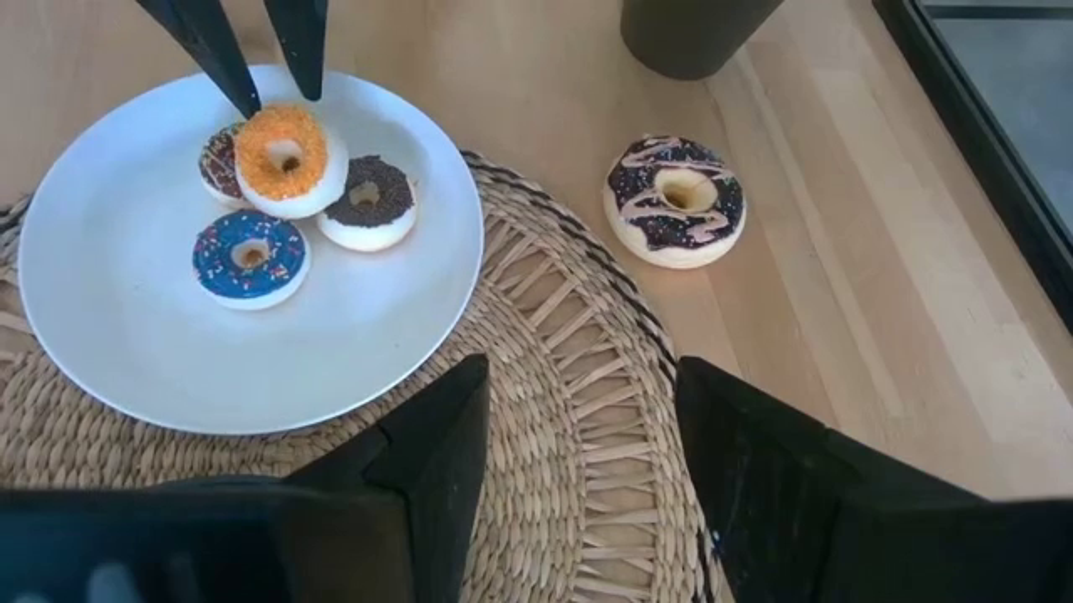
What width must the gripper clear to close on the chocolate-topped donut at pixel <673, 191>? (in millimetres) 78
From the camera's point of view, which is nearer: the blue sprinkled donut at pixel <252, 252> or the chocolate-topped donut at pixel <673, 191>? blue sprinkled donut
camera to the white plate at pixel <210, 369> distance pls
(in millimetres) 239
